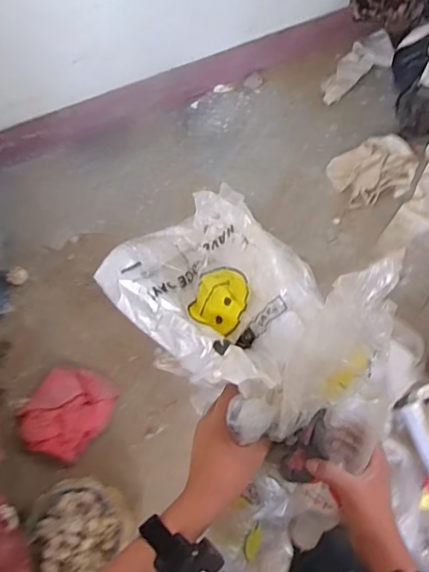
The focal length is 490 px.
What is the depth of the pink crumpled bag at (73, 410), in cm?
154.5
